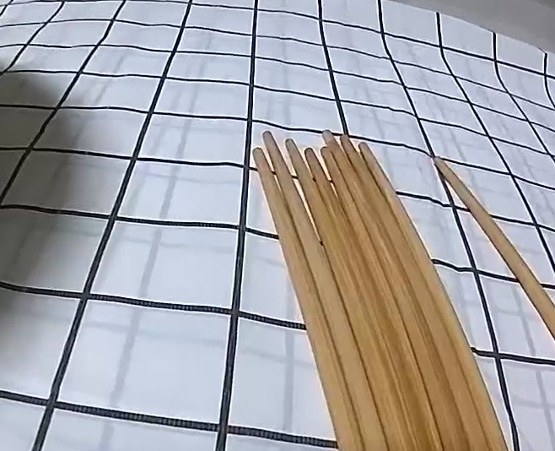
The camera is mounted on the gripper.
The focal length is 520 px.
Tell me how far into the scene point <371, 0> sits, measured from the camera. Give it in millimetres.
380
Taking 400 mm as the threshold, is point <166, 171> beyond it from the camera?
No.
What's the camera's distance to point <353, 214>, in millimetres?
200
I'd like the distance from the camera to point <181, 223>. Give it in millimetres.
186
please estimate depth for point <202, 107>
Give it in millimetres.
252
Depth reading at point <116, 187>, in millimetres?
196
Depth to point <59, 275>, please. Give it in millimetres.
158
